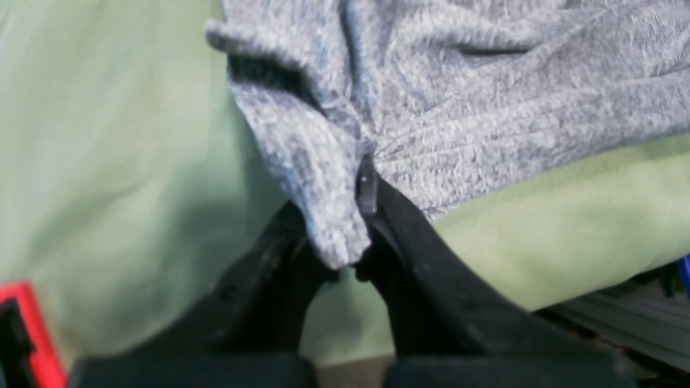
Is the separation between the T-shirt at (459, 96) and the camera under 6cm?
no
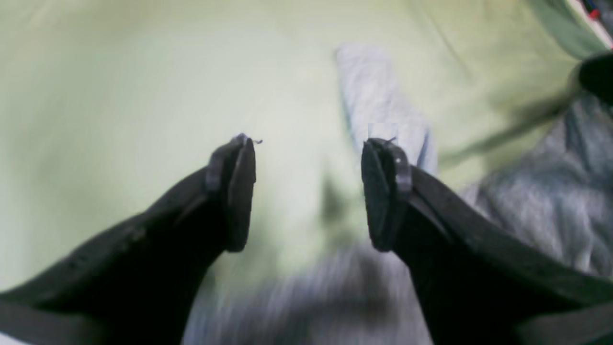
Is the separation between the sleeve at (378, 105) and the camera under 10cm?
no
